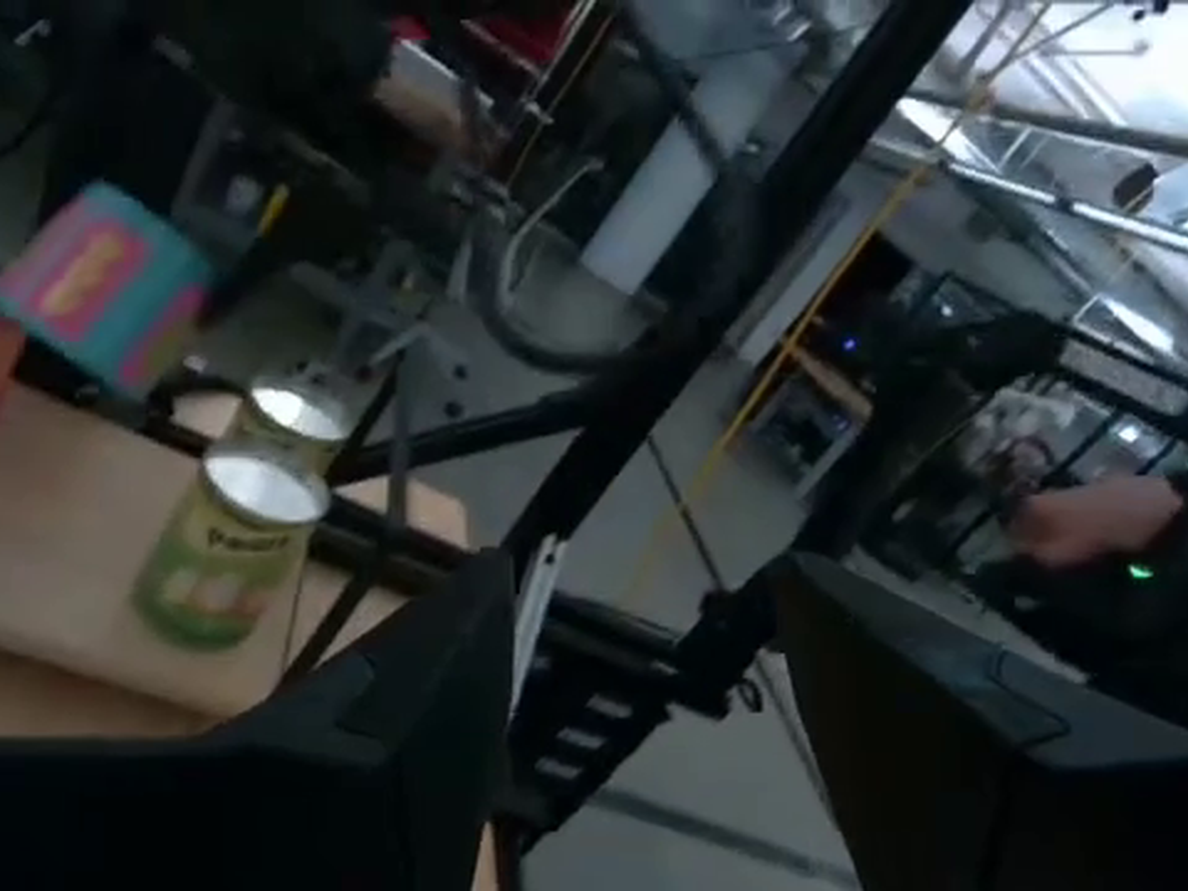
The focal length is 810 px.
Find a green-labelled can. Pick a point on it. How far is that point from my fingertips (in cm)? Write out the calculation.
Where the fingertips would meet: pixel (659, 594), depth: about 11.0 cm
Green-labelled can: pixel (290, 419), depth: about 48.3 cm
Ahead = object depth - fingertip depth = 48.3 - 11.0 = 37.3 cm
Right of the fingertips: about -18.7 cm
Down from the fingertips: about -4.0 cm
Total distance = sqrt(ahead^2 + right^2 + down^2) = sqrt(37.3^2 + (-18.7)^2 + (-4.0)^2) = 41.9 cm
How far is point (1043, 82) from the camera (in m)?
4.38
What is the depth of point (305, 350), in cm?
287.5
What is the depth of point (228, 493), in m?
0.40
